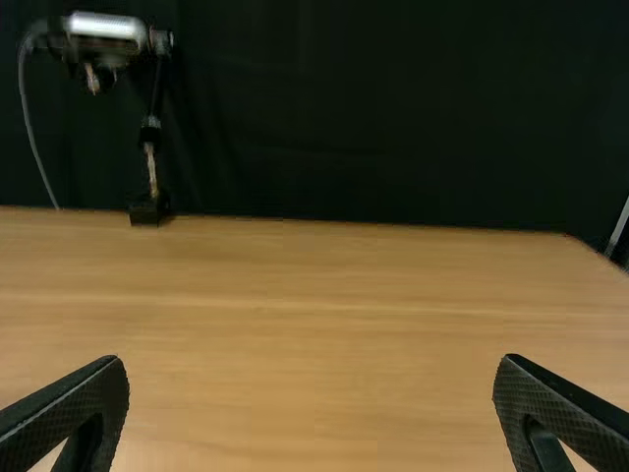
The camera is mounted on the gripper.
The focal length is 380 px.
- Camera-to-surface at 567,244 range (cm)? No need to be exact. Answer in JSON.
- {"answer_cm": 62}
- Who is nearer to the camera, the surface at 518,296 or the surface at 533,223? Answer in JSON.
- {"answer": "surface at 518,296"}
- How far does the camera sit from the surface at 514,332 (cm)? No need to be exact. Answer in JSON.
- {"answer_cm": 40}
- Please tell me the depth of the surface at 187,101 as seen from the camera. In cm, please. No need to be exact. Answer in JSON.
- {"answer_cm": 66}
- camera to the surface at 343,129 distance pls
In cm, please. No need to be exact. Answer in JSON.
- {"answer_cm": 67}
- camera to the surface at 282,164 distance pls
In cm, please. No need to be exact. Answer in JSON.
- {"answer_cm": 70}
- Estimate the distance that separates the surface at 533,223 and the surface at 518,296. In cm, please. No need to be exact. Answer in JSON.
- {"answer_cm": 35}
